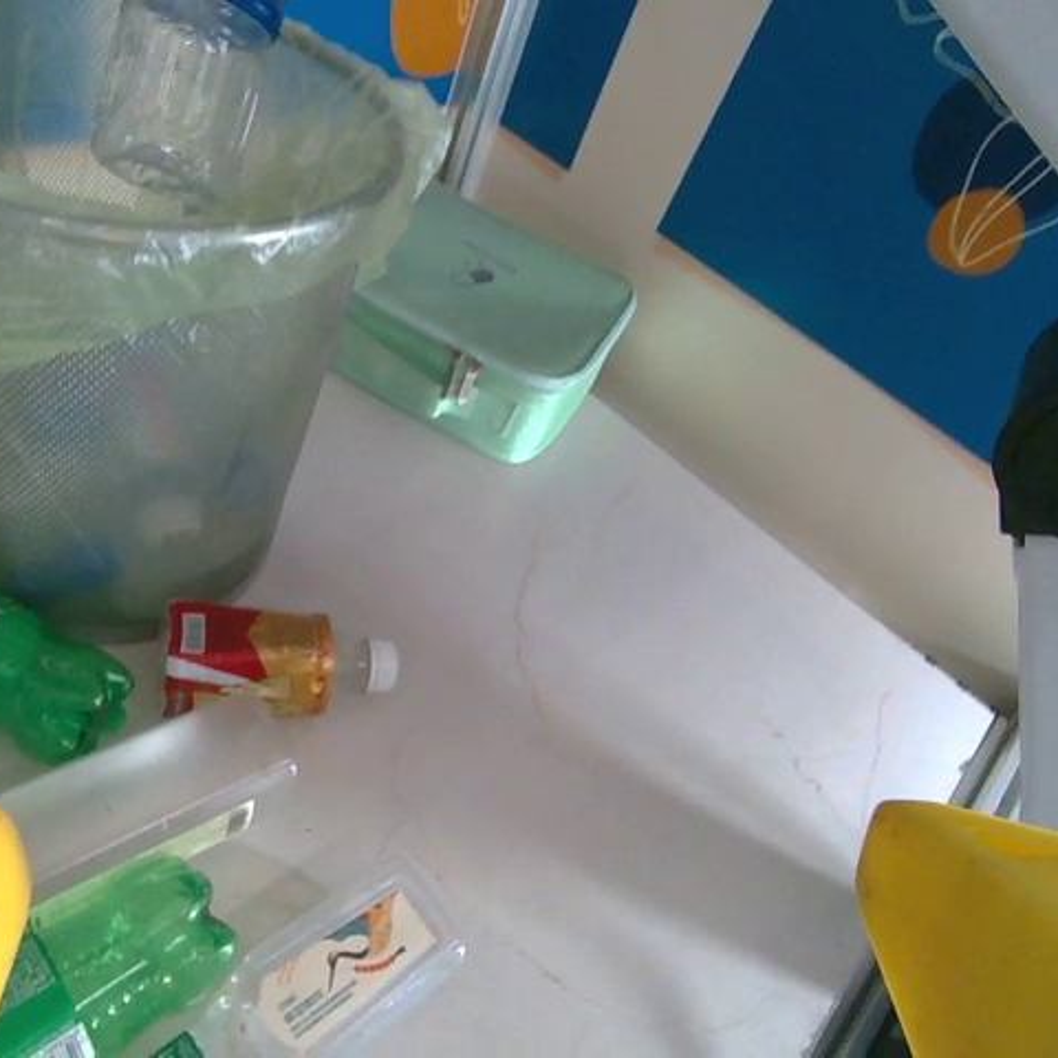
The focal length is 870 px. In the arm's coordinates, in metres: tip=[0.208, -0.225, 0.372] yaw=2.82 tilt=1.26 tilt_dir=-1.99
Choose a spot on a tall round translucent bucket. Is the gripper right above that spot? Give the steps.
Tall round translucent bucket: pixel (98, 422)
Where the gripper would land: below the picture
Error right in the picture: about -0.102 m
Error up in the picture: about 0.256 m
Picture right, in the arm's axes = (cos(yaw), sin(yaw)) = (cos(2.82), sin(2.82)) = (-0.949, 0.316)
Picture up, in the arm's axes = (-sin(yaw), cos(yaw)) = (-0.316, -0.949)
Move = error right * picture right + error up * picture up = -0.102 * (-0.949, 0.316) + 0.256 * (-0.316, -0.949) = (0.016, -0.275) m
Goal = tip + move = (0.208, -0.225) + (0.016, -0.275) = (0.224, -0.500) m
Distance to move = sqrt(0.016^2 + (-0.275)^2) = 0.275 m
Lined up (within 0.02 m)? 0.275 >= 0.02, so no
